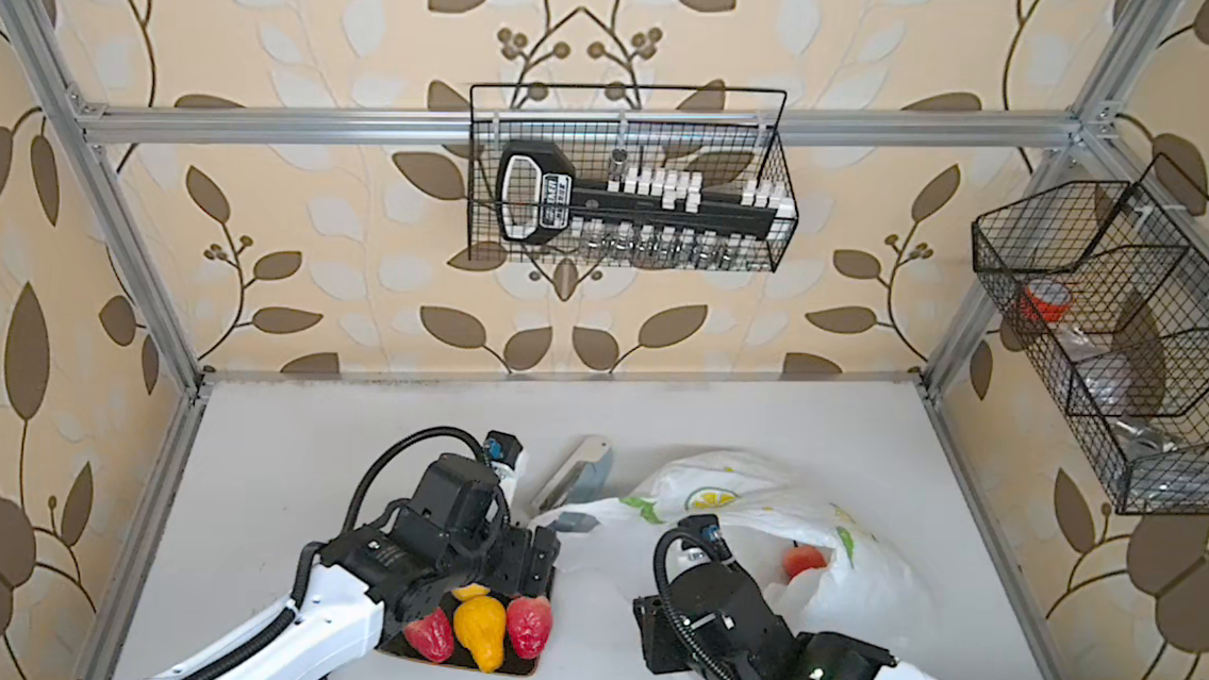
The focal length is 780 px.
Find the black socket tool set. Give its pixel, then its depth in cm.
(668, 214), 84.1 cm
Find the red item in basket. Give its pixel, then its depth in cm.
(1045, 300), 89.4 cm
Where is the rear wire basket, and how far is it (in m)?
(542, 191), 0.850 m
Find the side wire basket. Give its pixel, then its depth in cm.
(1195, 379), 74.1 cm
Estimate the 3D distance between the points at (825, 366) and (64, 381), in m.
1.084
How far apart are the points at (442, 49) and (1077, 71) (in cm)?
72.5
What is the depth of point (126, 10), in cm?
85.8
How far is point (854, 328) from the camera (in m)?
1.193
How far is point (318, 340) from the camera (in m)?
1.202
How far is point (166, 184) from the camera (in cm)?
102.1
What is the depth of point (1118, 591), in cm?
90.0
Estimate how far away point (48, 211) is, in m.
0.925
